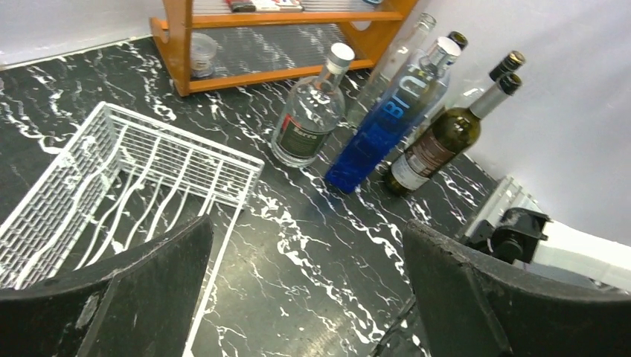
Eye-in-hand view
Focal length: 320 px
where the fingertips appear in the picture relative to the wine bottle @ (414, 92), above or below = below
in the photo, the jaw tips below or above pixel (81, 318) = above
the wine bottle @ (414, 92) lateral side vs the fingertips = right
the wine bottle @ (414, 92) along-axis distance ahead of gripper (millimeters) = 271
